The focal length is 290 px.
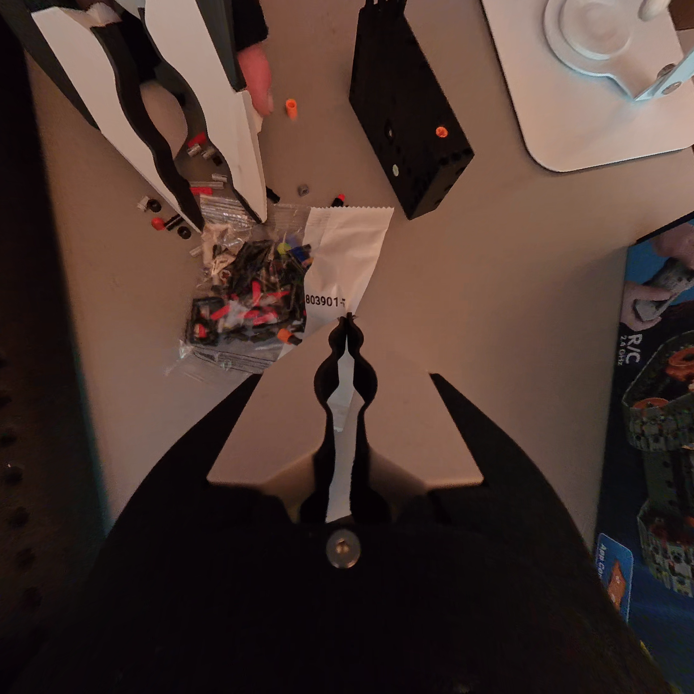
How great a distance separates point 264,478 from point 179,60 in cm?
17.7

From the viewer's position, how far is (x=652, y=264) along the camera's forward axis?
0.211m

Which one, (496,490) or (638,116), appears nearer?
(496,490)

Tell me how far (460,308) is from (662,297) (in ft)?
0.433

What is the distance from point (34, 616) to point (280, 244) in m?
0.244

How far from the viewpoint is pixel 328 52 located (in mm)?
224

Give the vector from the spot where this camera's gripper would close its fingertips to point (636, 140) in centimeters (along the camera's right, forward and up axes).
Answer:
(23.9, 8.8, 15.6)

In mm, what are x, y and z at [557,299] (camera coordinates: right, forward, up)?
(163, 225, 37)

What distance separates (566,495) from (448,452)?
0.212 m

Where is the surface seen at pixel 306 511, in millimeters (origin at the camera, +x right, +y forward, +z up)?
(-27, 192, -109)

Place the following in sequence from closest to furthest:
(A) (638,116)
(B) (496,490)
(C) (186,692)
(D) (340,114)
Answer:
(C) (186,692)
(B) (496,490)
(D) (340,114)
(A) (638,116)

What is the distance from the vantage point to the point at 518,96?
9.20 inches

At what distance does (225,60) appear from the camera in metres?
0.128

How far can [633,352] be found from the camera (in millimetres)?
211

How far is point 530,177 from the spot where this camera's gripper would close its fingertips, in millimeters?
206

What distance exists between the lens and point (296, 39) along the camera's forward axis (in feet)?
0.730

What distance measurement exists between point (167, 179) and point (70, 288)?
100mm

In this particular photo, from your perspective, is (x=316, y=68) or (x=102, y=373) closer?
(x=102, y=373)

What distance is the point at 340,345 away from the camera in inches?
4.88

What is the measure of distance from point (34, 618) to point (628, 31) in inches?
22.46

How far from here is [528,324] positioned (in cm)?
22.1

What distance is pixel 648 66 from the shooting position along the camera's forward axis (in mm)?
245

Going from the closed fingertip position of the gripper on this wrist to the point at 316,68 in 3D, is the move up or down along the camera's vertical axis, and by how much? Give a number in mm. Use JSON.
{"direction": "up", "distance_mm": 198}

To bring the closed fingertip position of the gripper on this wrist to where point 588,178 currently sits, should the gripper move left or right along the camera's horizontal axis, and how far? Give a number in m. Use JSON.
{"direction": "right", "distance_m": 0.197}

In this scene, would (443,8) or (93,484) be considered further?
(443,8)

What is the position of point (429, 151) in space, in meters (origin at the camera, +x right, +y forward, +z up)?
(0.047, 0.166, 0.111)

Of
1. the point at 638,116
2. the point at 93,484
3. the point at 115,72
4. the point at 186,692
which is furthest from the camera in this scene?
the point at 638,116
